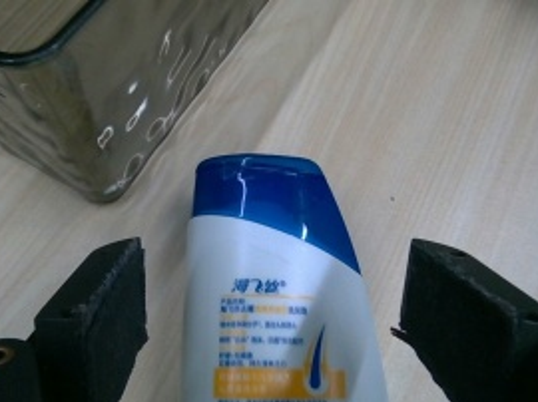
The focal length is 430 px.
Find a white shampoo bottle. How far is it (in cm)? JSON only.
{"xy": [283, 367], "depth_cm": 11.0}
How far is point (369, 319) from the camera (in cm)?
12.4
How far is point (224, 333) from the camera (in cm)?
11.3
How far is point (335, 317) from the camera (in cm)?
11.7
